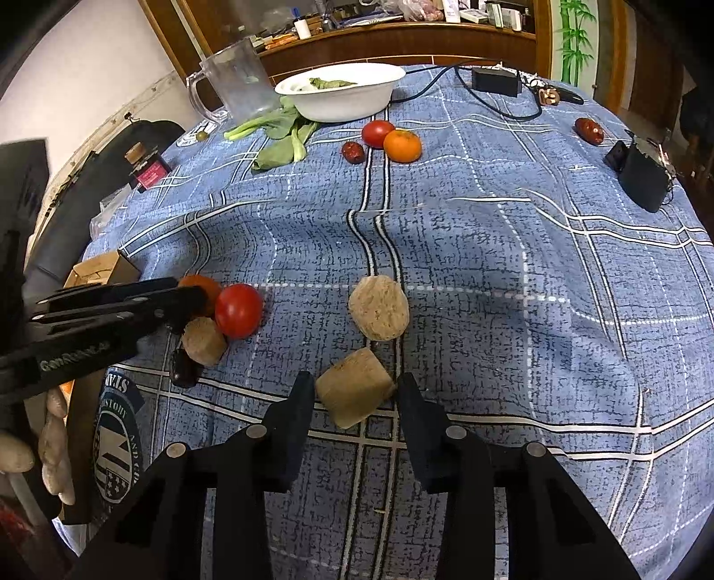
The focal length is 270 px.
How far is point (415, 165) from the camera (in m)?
0.202
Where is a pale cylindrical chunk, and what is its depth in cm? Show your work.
Position in the image: (378, 303)
Endpoints: (363, 277), (395, 338)
Size in the image = sqrt((395 - 363)^2 + (338 - 277)^2) = 69 px
Real size: about 3.4 cm
Distance from the camera = focal length * real size / size in the image = 270 * 3.4 / 69 = 13.3 cm
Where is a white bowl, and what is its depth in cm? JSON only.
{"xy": [363, 99], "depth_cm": 22.2}
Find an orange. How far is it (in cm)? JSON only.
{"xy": [402, 146], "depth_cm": 19.1}
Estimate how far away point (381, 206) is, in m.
0.184
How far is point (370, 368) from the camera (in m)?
0.110
